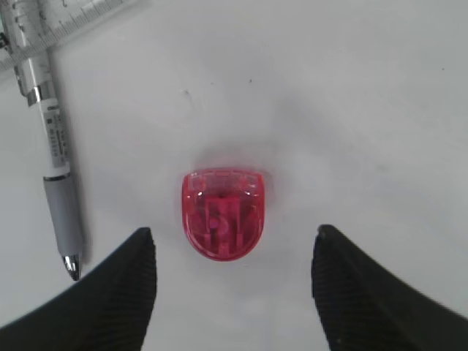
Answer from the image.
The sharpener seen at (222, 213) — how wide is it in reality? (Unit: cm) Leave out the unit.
3.6

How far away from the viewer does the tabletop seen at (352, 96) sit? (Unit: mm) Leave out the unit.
157

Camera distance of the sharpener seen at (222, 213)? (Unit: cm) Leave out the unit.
15.7

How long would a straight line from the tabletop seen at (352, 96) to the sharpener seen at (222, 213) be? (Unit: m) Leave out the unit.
0.076

